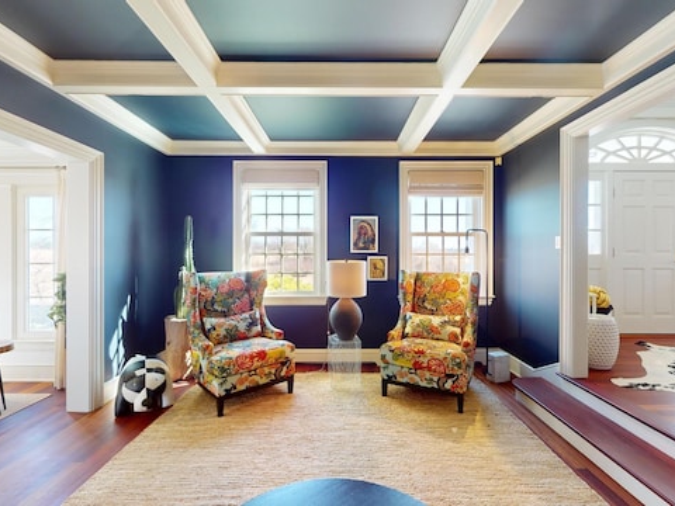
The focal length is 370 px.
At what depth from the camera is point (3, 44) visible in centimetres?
217

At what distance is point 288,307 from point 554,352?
2.81 metres

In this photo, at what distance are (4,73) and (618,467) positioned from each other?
14.2 feet

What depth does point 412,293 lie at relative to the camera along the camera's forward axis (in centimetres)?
374

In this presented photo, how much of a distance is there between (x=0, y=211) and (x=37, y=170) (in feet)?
1.90

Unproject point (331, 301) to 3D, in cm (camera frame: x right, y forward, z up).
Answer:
(-7, 443, -58)

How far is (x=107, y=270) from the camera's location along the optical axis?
10.7ft

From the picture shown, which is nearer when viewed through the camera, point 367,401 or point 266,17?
point 266,17

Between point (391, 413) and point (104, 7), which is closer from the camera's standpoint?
point (104, 7)

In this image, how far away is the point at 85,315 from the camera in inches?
121

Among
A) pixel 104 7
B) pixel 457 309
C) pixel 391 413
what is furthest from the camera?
pixel 457 309

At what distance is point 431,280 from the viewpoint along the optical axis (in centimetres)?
372

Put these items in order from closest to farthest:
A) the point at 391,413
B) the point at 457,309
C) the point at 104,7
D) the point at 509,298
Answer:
the point at 104,7, the point at 391,413, the point at 457,309, the point at 509,298

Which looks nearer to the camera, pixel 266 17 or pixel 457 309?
pixel 266 17

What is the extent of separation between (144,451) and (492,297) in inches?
148

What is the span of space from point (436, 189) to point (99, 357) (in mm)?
3851

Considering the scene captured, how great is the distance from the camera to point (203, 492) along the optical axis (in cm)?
202

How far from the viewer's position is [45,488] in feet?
6.88

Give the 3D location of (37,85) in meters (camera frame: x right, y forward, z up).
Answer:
(-2.04, 2.53, 1.14)

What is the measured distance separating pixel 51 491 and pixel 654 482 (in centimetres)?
323

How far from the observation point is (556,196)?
127 inches

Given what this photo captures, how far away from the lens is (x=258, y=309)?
12.3ft

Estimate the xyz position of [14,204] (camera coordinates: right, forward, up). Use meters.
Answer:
(-3.35, 3.86, 0.51)
